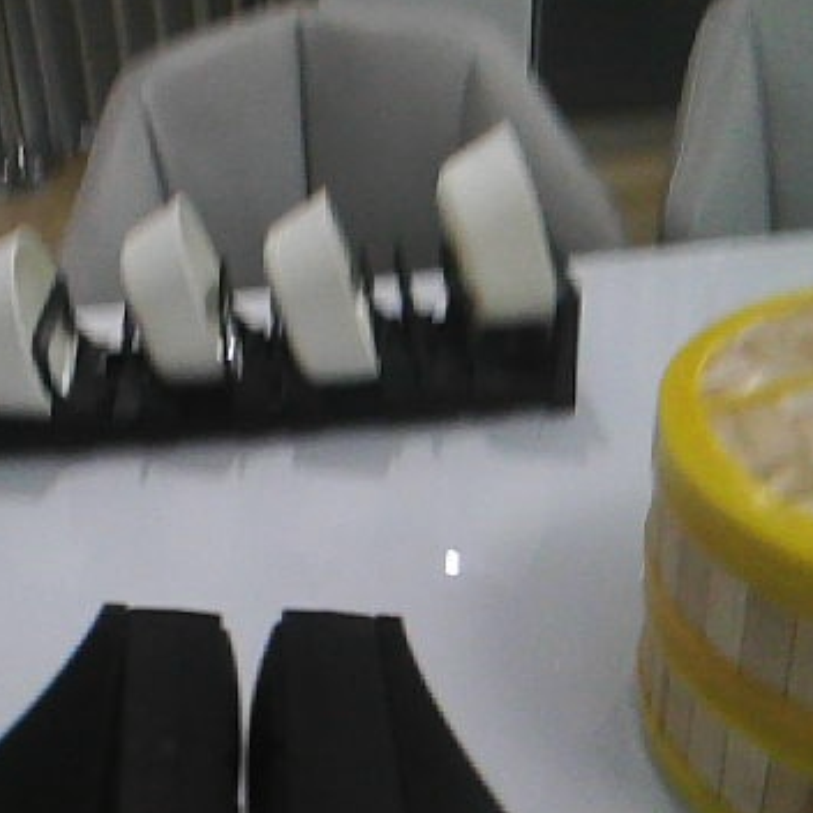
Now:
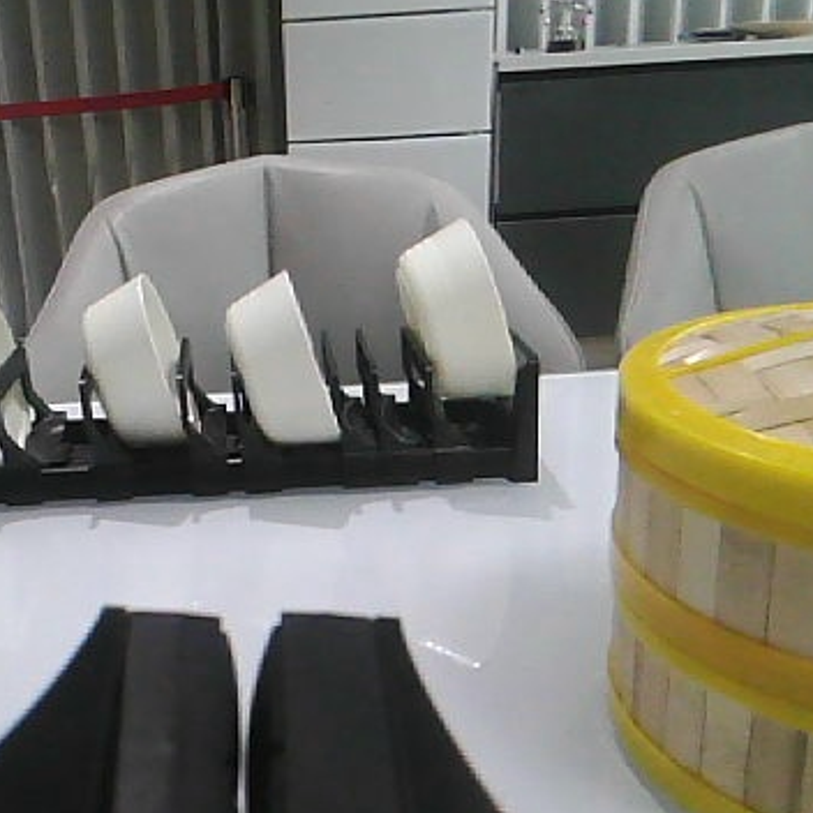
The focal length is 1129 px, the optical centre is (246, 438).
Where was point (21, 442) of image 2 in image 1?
[66, 387]
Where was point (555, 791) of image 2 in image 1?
[583, 791]
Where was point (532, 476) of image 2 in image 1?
[569, 409]
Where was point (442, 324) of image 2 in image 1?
[481, 255]
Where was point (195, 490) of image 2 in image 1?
[240, 428]
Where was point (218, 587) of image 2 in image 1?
[263, 542]
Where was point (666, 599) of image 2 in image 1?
[693, 637]
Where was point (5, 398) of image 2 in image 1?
[46, 336]
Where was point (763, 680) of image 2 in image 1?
[781, 730]
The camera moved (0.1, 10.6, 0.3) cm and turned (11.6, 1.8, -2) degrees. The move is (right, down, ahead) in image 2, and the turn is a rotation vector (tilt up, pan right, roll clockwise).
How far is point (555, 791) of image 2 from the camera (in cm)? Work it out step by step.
In image 1: (583, 791)
Lens distortion: small
With the camera's turn undone = (583, 791) rotated by (-11.6, -1.8, 2) degrees = (556, 1071)
Parallax in y = 1071 - 791 = 280 px
Pixels from centre = 1071 - 438 = 633 px
Depth = (focal length * move down - pixels from centre * move ahead) / parallax = (1129 * 10.6 - 633 * 0.3) / 280 = (11967.4 - 189.9) / 280 = 11777.5 / 280 = 42.1 cm
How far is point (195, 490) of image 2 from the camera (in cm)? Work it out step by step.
In image 1: (240, 428)
Lens distortion: small
With the camera's turn undone = (240, 428) rotated by (-11.6, -1.8, 2) degrees = (200, 659)
Parallax in y = 659 - 490 = 169 px
Pixels from centre = 659 - 438 = 221 px
Depth = (focal length * move down - pixels from centre * move ahead) / parallax = (1129 * 10.6 - 221 * 0.3) / 169 = (11967.4 - 66.3) / 169 = 11901.1 / 169 = 70.4 cm
